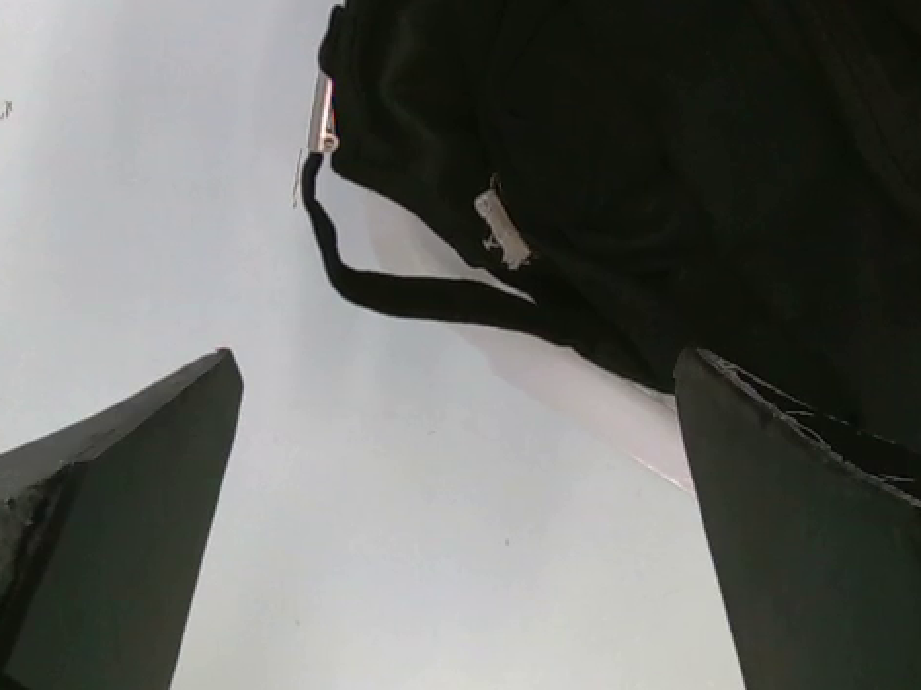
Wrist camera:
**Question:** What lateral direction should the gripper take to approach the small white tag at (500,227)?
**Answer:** Right

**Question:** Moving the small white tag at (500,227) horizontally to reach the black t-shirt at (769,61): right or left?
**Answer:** Right

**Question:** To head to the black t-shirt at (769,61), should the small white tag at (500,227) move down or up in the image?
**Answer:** Up

